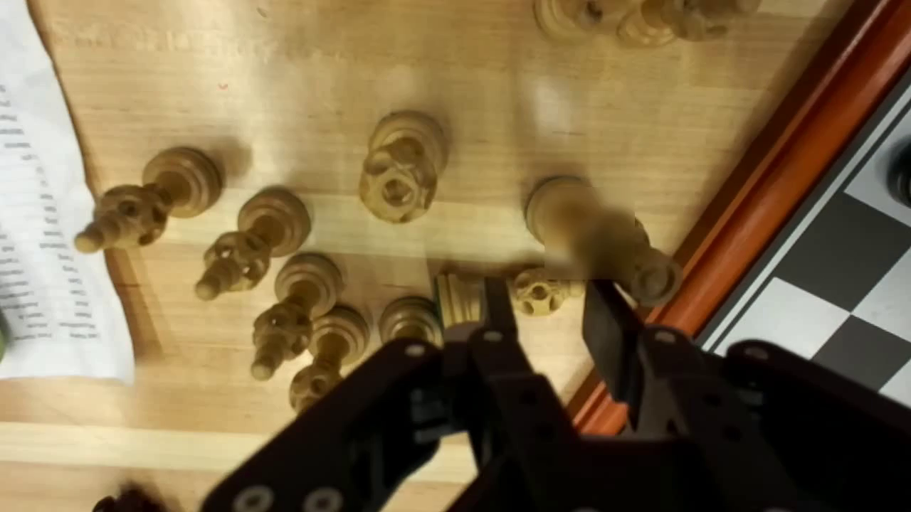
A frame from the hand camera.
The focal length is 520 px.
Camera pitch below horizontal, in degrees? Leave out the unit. 67
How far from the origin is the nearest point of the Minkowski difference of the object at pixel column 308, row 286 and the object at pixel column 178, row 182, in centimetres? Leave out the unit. 4
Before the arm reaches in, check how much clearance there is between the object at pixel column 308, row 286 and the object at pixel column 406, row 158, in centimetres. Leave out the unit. 5
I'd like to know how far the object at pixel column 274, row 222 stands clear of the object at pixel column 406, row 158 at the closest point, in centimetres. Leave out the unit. 4
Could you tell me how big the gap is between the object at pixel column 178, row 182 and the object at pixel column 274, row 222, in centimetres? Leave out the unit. 1
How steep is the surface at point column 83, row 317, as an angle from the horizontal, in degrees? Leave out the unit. 12
